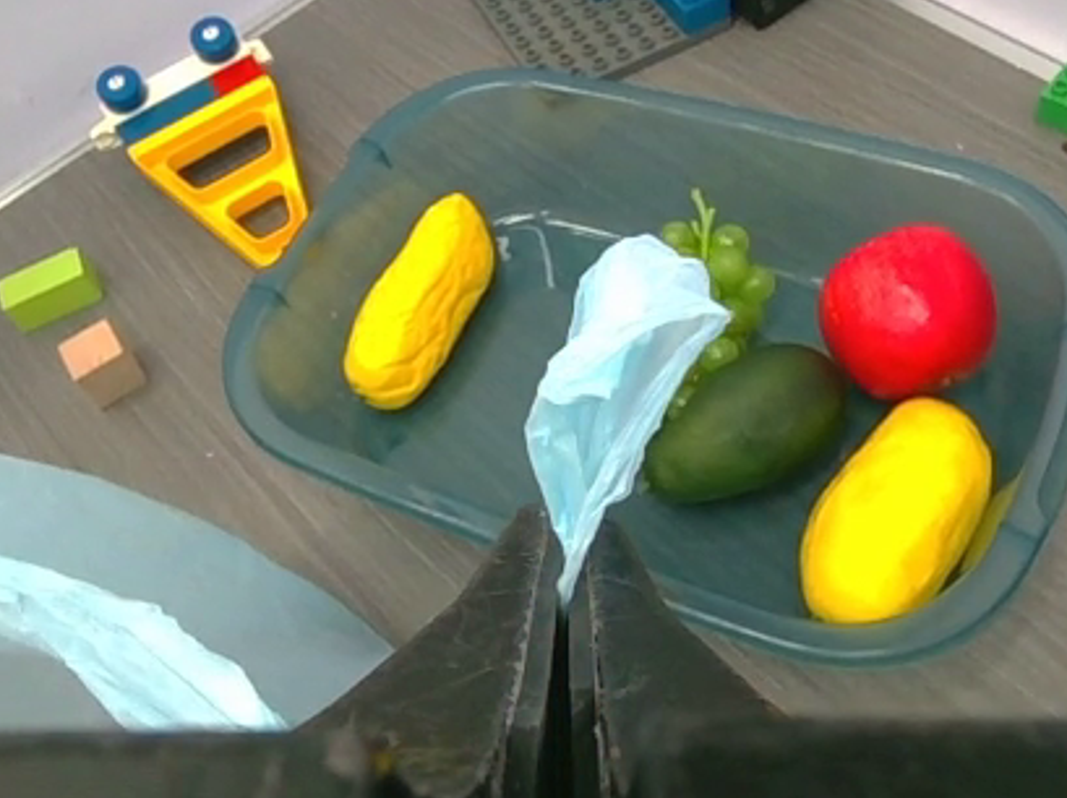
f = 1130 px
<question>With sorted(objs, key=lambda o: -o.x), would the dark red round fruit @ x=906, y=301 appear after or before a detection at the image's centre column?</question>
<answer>before</answer>
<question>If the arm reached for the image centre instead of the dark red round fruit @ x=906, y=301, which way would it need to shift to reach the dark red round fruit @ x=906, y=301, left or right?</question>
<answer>right</answer>
